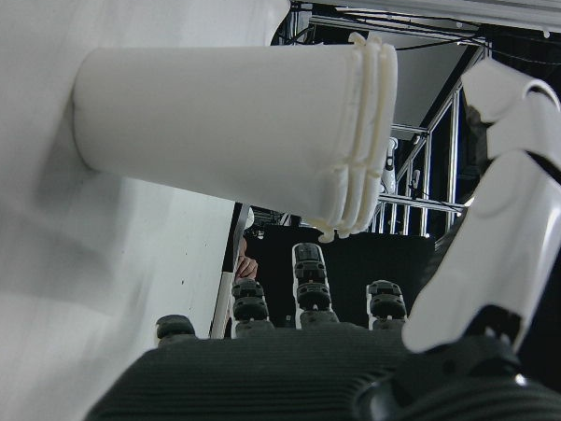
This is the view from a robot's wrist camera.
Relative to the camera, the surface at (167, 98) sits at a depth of 157 mm.
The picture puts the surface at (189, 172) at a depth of 166 mm.
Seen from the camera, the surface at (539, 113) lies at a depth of 88 mm.
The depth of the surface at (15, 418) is 158 mm.
